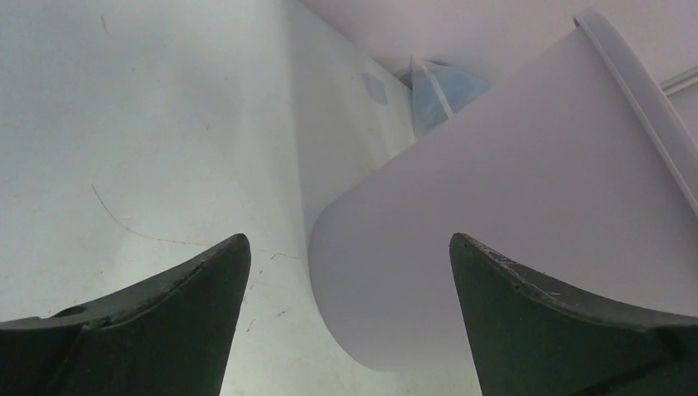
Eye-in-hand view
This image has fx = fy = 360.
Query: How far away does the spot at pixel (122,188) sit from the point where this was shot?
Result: 0.241m
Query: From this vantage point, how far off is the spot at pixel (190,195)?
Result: 0.275m
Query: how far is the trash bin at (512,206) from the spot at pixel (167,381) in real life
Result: 0.189m
